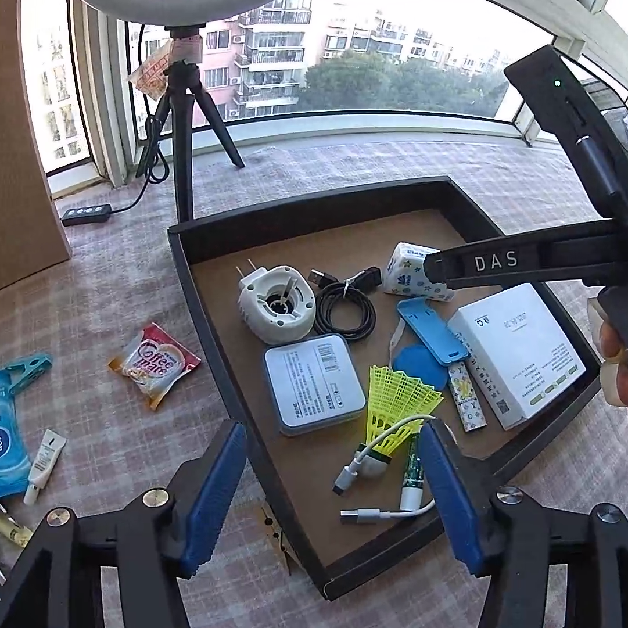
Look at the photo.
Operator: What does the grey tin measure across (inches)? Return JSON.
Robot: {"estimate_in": 2.5}
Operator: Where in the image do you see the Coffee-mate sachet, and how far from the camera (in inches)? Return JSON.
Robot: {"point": [154, 361], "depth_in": 10.2}
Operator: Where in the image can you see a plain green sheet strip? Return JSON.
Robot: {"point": null}
